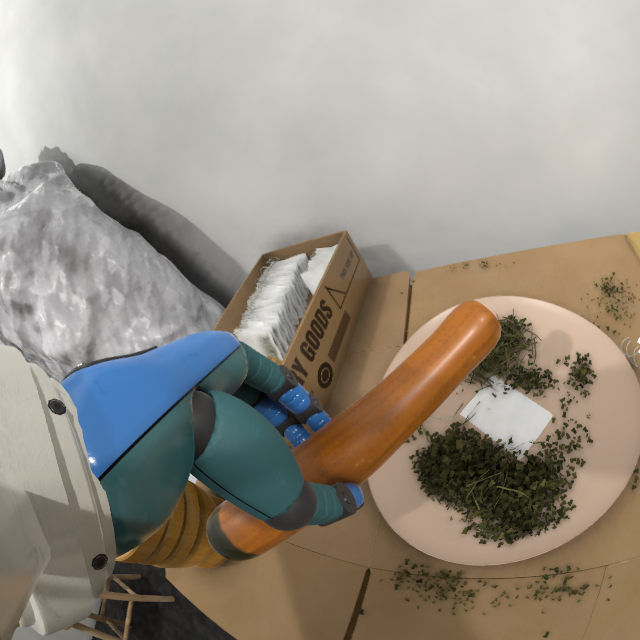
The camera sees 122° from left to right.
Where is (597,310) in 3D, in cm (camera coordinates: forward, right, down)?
(23.7, 31.4, -1.1)

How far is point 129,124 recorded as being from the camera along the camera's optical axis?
1.276 feet

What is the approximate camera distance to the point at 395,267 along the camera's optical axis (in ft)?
1.714

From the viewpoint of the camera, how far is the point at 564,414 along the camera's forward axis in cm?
20.1

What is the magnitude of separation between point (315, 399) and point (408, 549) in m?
0.178

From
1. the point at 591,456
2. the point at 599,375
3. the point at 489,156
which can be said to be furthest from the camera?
the point at 489,156

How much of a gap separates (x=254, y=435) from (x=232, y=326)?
407mm

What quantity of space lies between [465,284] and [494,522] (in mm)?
295

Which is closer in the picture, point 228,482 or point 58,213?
point 228,482

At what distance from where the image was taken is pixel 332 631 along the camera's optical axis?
0.171 meters

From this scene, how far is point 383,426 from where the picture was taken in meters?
0.139

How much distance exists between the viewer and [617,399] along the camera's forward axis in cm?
16.8

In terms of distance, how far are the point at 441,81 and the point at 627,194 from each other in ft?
1.108

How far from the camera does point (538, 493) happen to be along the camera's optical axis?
170 mm

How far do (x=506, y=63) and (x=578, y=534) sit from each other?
18.72 inches

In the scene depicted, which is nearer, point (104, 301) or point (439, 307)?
point (439, 307)

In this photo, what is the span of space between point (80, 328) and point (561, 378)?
2.139ft

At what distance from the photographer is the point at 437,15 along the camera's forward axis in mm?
196

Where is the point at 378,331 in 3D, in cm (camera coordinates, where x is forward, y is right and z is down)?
(40.3, 8.0, 1.6)

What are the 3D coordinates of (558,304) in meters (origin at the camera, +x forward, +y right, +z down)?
(0.274, 0.279, -0.018)

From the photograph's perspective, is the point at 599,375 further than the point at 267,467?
Yes

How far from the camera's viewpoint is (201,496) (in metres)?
0.281

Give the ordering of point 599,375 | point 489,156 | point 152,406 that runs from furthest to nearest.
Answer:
point 489,156 > point 599,375 > point 152,406
